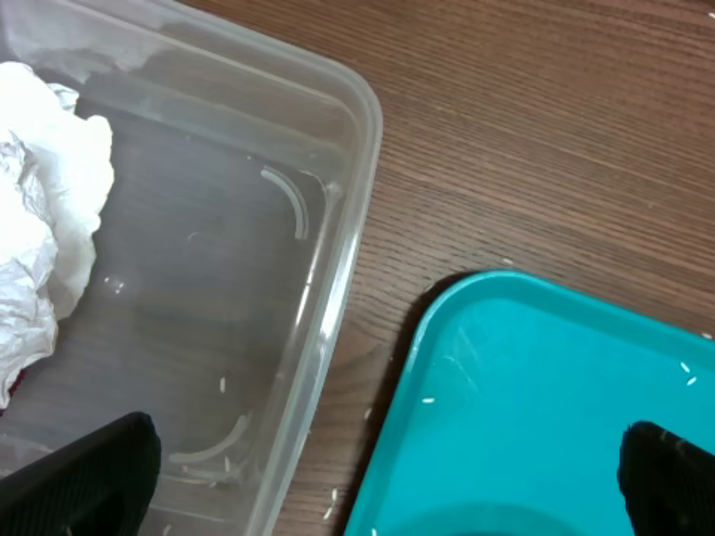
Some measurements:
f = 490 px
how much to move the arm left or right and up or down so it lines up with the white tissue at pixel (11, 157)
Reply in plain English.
It needs 147 mm left and 30 mm up.
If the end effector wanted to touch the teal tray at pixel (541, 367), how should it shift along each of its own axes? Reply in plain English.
Go 81 mm right, 90 mm down and 141 mm forward.
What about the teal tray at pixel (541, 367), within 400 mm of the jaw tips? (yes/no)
yes
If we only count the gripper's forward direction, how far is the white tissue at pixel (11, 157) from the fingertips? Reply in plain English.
The white tissue at pixel (11, 157): 114 mm.
